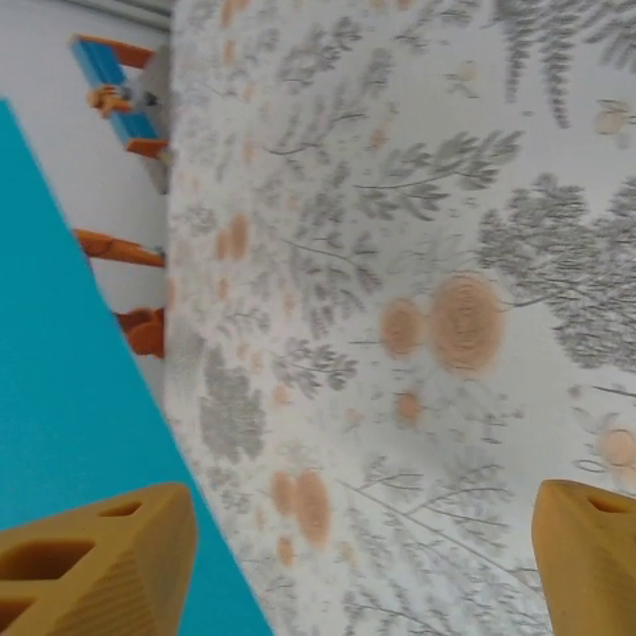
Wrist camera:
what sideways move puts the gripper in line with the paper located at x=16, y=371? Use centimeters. It's 8.8 centimeters left.
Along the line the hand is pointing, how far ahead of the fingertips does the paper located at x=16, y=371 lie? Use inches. Roughly 1.7 inches.
